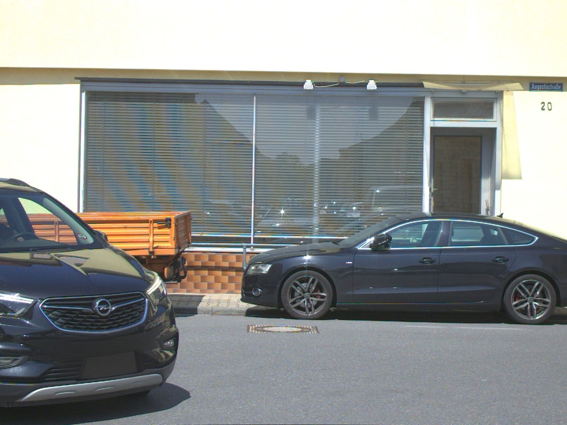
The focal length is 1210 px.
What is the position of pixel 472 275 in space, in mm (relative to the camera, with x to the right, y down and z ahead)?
(2367, 787, 15213)

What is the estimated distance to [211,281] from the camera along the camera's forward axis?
18176mm

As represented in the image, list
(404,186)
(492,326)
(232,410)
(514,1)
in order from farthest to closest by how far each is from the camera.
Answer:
(404,186) > (514,1) > (492,326) > (232,410)

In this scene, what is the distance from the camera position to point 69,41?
18017 millimetres

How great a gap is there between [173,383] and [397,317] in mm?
8684

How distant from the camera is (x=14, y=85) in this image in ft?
59.8

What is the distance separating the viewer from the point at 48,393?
7619mm

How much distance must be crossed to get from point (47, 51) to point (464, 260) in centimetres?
709

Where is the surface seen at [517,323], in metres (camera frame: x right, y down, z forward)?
(3.00, 1.42, 15.61)

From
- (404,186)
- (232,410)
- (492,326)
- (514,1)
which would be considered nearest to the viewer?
(232,410)

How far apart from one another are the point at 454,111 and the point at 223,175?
5.62 metres

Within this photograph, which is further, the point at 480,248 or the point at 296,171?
the point at 296,171

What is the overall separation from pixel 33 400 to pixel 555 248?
9.15 meters

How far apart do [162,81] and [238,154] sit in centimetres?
426

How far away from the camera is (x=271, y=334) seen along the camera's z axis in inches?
511

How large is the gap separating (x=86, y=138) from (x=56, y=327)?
10810 millimetres

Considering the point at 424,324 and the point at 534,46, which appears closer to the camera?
the point at 424,324

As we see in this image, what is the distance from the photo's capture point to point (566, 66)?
17923 mm

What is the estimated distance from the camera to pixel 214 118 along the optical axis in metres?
22.3

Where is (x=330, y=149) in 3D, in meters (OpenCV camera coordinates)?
(0.71, -0.95, 18.35)

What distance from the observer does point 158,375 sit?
316 inches

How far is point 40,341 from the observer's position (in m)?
7.65

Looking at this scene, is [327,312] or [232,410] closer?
[232,410]
